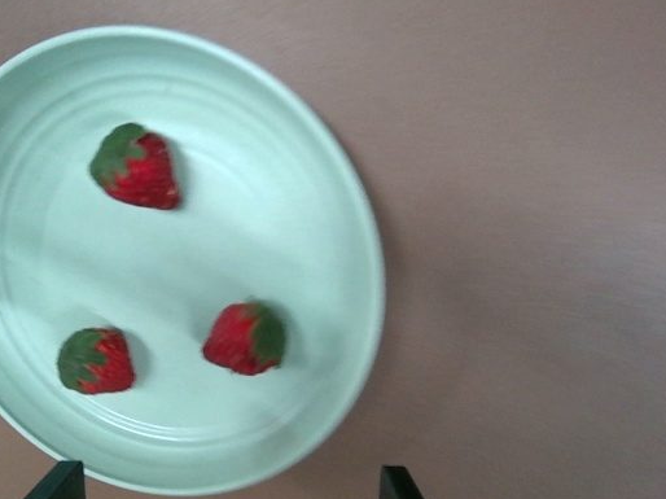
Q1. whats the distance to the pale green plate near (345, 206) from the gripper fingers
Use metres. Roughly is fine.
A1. 0.11 m

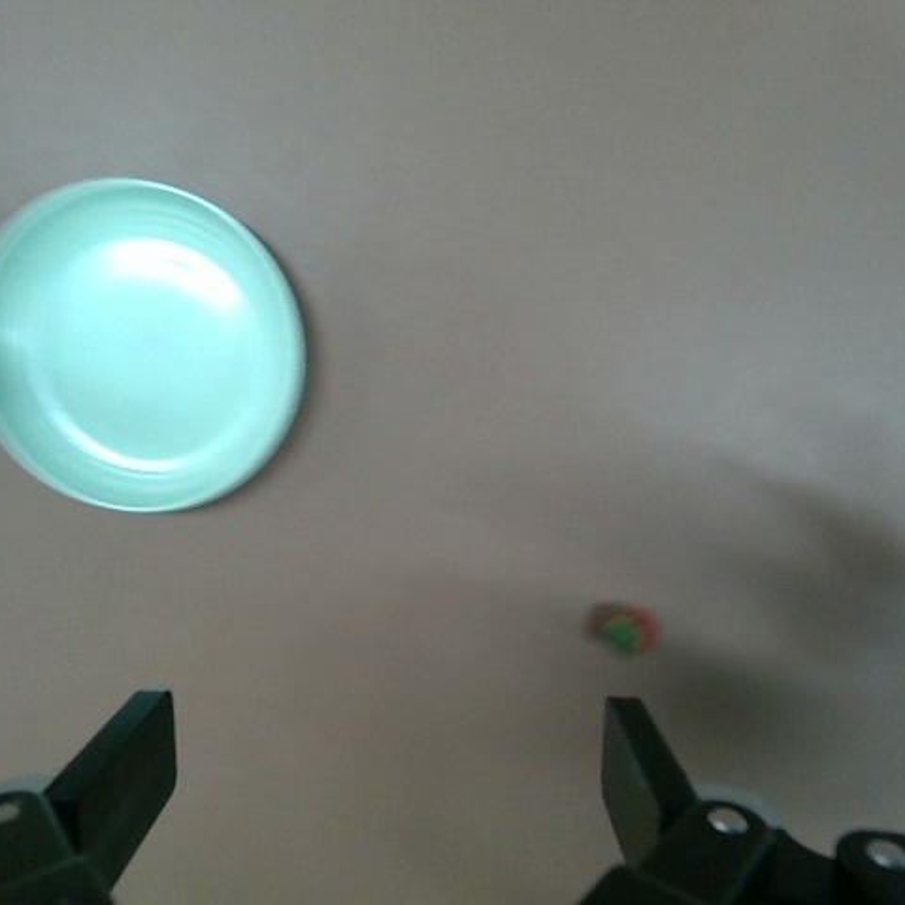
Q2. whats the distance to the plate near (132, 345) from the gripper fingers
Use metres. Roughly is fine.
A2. 0.37 m

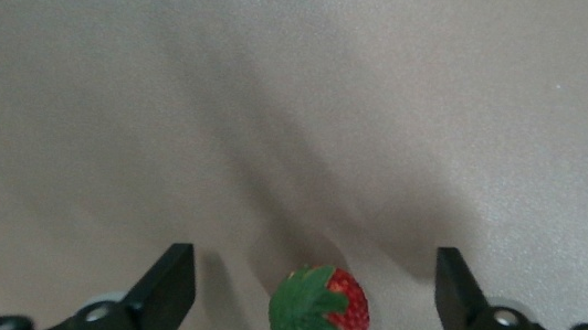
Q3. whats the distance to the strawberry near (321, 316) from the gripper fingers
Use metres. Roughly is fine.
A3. 0.03 m

